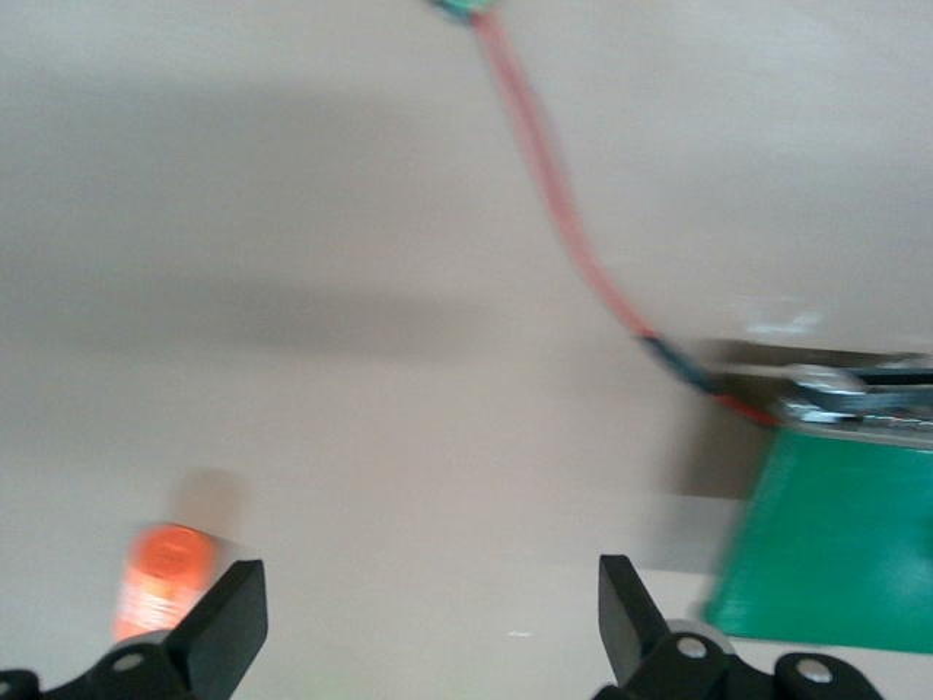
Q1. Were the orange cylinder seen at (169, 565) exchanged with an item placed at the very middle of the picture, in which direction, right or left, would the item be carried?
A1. left

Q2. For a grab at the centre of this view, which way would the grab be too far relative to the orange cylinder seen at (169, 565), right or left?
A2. right

